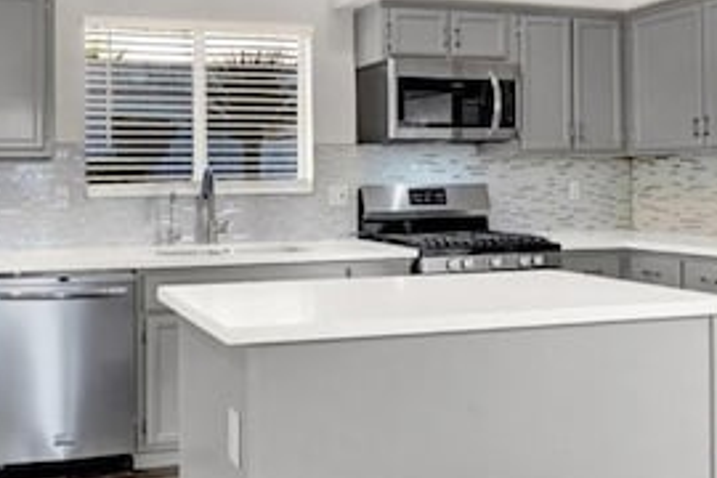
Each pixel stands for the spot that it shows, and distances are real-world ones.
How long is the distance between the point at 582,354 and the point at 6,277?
7.67 feet

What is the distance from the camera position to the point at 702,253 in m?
4.33

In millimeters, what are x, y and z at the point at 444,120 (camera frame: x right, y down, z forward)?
(440, -660, 4561)

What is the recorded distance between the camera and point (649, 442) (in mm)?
2254

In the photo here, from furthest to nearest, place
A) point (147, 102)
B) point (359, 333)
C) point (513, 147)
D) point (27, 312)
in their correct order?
point (513, 147)
point (147, 102)
point (27, 312)
point (359, 333)

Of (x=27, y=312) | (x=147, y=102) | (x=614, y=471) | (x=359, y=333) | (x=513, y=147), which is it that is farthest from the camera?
(x=513, y=147)

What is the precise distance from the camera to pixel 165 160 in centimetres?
421

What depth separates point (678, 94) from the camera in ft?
15.7

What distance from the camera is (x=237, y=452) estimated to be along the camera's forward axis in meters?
1.82

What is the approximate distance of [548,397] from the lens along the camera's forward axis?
2.11 metres

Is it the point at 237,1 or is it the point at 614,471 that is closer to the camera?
the point at 614,471

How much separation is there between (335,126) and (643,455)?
2.79 m

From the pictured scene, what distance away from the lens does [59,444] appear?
340 centimetres

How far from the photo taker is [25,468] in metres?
3.48

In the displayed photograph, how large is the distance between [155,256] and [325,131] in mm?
1378

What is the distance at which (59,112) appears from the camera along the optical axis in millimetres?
3924

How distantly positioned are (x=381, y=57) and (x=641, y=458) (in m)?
2.74

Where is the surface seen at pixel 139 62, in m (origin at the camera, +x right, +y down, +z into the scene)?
(-1.18, -0.95, 4.10)

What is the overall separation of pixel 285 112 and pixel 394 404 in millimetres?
2850

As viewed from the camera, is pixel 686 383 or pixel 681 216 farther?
pixel 681 216

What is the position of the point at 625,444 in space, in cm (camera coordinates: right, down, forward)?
(63, 50, 222)

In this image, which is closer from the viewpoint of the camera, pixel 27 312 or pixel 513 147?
pixel 27 312

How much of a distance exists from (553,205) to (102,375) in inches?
121
